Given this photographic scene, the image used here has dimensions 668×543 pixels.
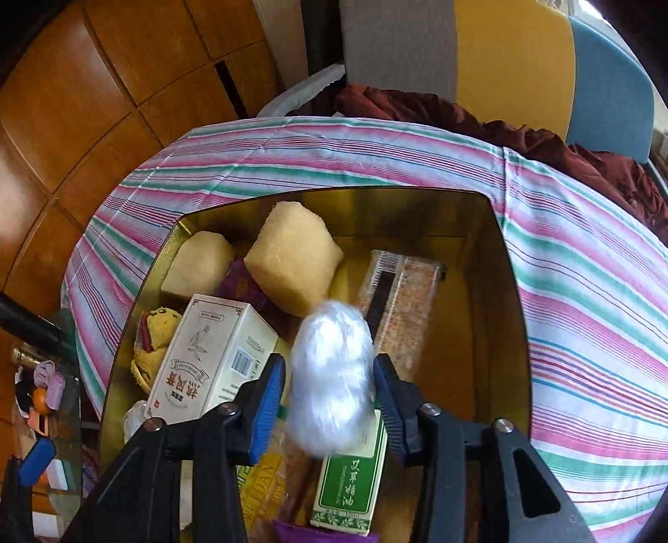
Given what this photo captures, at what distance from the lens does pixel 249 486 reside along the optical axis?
0.370 ft

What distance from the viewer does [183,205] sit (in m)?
0.326

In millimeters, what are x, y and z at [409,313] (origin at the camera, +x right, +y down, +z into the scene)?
(51, 14, 156)

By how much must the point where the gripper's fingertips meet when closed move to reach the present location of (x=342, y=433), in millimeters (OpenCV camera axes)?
(4, 12, -50)

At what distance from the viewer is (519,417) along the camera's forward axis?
87 mm

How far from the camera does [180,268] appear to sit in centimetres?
20.5

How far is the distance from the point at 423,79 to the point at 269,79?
77.6 cm

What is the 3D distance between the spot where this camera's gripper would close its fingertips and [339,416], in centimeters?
4.8

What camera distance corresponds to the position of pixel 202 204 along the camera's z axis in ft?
1.021

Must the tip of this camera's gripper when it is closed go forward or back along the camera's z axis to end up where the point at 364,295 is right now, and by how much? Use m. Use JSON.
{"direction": "forward", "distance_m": 0.040}

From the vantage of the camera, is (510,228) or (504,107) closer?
(510,228)

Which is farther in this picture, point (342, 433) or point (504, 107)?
point (504, 107)

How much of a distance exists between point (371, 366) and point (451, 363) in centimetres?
8.0

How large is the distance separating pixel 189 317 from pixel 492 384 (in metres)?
0.204

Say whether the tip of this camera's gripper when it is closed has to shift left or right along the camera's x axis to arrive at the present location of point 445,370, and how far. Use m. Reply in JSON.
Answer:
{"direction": "right", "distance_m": 0.076}

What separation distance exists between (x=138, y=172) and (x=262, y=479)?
76.5cm

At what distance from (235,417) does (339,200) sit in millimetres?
163

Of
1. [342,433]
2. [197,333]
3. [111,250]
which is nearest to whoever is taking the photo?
[342,433]

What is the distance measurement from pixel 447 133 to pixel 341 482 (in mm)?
388

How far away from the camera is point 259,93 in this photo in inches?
35.32

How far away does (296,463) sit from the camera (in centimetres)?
12.2

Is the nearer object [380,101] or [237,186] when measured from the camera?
[237,186]

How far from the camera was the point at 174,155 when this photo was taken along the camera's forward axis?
0.472 meters

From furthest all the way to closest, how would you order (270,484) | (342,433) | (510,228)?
(510,228) > (270,484) > (342,433)

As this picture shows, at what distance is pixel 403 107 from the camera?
1.168 ft

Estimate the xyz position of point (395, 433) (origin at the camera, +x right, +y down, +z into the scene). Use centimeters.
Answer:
(2.3, 4.8, 7.6)

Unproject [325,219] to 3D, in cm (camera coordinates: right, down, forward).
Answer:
(-0.3, -6.0, 20.8)
